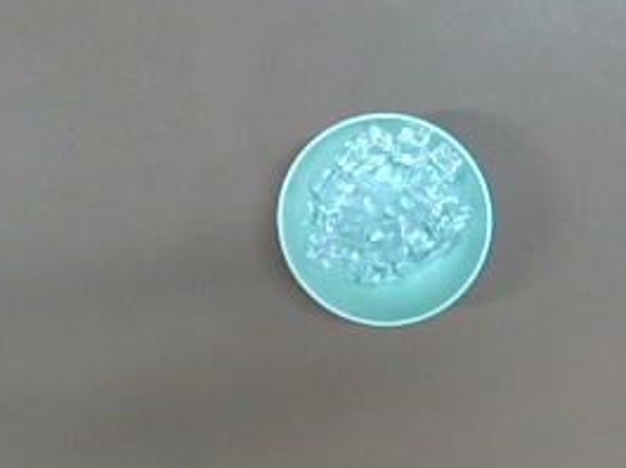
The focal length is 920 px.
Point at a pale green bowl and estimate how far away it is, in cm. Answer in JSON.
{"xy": [409, 301], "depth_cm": 59.5}
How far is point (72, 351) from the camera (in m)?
0.644
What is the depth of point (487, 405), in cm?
65.1
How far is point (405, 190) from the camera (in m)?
0.593
